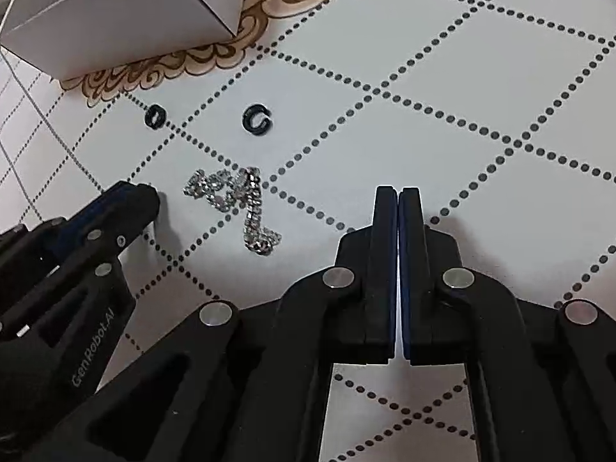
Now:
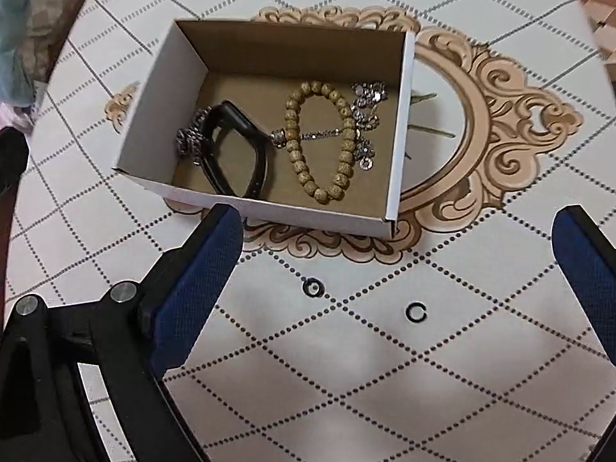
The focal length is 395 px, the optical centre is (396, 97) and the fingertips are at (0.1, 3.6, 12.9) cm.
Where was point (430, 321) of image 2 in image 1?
[274, 129]
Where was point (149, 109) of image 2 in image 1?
out of view
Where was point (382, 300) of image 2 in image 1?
[219, 113]
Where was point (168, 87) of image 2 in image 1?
out of view
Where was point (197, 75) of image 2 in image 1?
out of view
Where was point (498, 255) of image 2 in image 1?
[363, 24]
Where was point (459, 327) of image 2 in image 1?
[316, 134]
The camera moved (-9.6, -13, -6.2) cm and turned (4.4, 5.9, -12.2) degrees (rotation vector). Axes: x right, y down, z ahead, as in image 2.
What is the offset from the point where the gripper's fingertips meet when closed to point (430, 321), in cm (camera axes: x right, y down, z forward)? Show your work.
Match in image 1: (274, 129)
Lens distortion: large, but it has little effect on this depth
Corrected for the turn = (274, 129) rotated by (-4.4, -5.9, 12.2) degrees = (220, 129)
Disparity in x = 220 - 430 = -210 px
Pixels from centre = 220 - 396 = -176 px
Depth = (focal length * move right - pixels from centre * move ahead) / disparity = (395 * (-9.6) - (-176) * (-6.2)) / (-210) = (-3792 - 1091.2) / (-210) = -4883.2 / (-210) = 23.3 cm
Right of the camera ≈ 2.3 cm
Down from the camera ≈ 15.0 cm
From the fingertips = (right, down, depth) - fingertips = (2.3, 15.0, 23.3) - (0.1, 3.6, 12.9) = (2.2, 11.4, 10.4) cm
Between the fingers? no
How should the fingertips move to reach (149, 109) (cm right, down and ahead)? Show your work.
Match in image 1: out of view, so can't triangulate
Depth ≈ 23.3 cm
Right of the camera ≈ -16.9 cm
Down from the camera ≈ 0.8 cm
From the fingertips = (right, down, depth) - fingertips = (-16.9, 0.8, 23.3) - (0.1, 3.6, 12.9) = (-17.0, -2.8, 10.4) cm
Between the fingers? no
